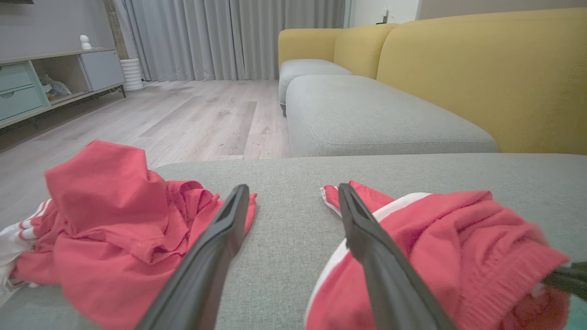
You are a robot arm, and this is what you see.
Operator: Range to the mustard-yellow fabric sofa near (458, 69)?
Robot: roughly 31.9in
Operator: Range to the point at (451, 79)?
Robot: roughly 33.3in
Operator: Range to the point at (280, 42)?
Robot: roughly 105.9in
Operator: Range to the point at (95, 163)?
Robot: roughly 7.7in
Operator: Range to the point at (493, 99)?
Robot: roughly 26.5in
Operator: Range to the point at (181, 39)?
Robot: roughly 121.6in
